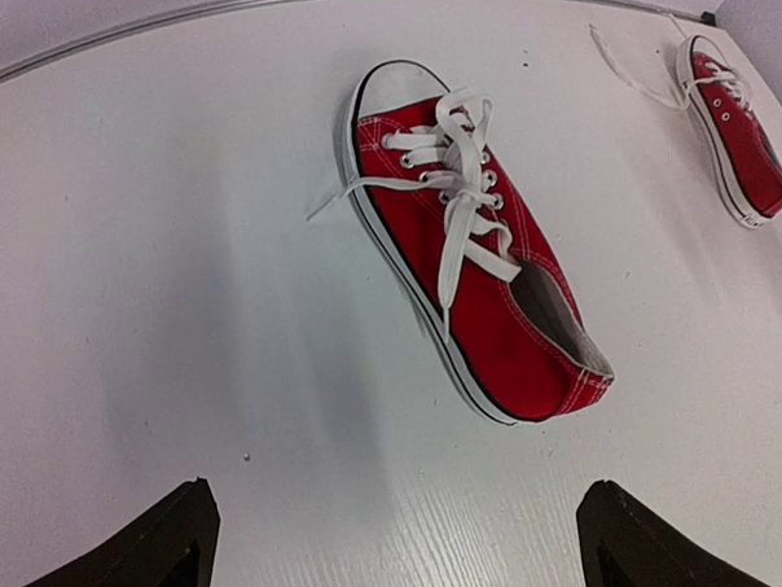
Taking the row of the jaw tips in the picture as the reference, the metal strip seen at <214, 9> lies above it.
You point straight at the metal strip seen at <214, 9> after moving 18.3 cm left and 18.1 cm up.
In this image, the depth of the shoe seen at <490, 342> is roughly 22.0 cm.
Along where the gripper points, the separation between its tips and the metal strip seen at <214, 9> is 35.8 cm.
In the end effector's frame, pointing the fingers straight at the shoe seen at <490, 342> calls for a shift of 4.3 cm right and 3.3 cm down.
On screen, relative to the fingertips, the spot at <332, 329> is higher.
